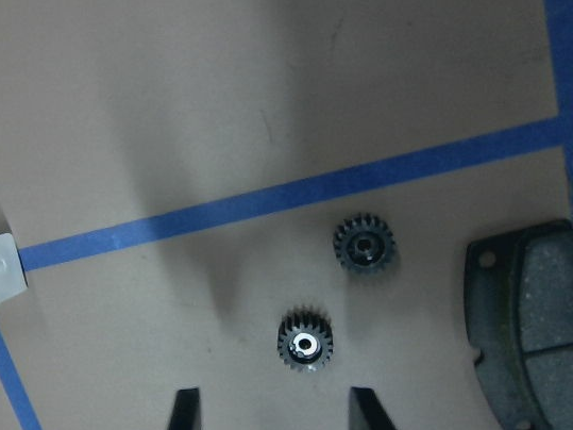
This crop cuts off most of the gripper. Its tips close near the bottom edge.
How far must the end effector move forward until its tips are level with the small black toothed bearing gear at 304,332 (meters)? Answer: approximately 0.036 m
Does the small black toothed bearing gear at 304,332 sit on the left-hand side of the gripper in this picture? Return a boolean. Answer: false
